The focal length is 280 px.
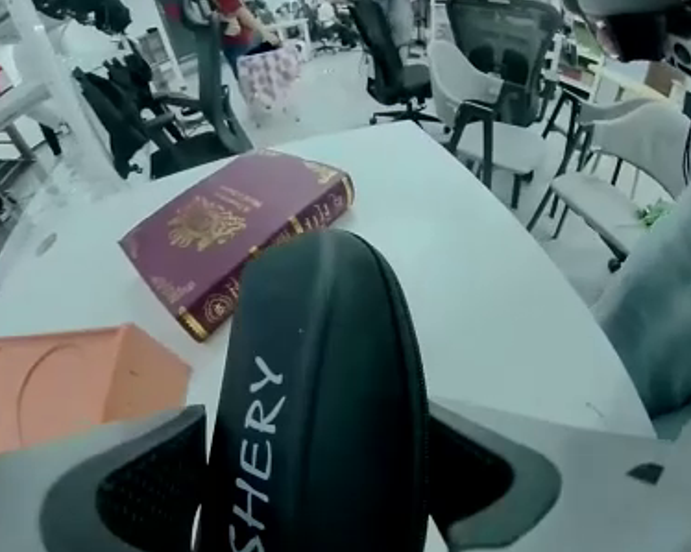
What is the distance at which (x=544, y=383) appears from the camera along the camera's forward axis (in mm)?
186

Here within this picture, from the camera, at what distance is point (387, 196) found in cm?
33.1

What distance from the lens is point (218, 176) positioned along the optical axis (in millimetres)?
311

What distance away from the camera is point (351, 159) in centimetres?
39.2

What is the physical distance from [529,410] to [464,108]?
103.8 cm

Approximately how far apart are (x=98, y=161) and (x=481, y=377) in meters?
0.71

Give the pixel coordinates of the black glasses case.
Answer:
(307, 451)

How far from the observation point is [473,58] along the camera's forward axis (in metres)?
1.15

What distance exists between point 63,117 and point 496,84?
1624mm

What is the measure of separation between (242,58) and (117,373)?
9.304 feet

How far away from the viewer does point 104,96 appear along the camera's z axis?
0.38m

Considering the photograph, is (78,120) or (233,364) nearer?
(233,364)

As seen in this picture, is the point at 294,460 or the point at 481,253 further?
the point at 481,253

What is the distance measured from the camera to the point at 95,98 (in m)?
0.36

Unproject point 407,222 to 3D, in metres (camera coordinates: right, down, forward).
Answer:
(0.067, -0.058, 0.299)

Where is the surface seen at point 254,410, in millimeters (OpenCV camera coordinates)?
(-32, 49, 91)

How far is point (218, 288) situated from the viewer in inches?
8.33
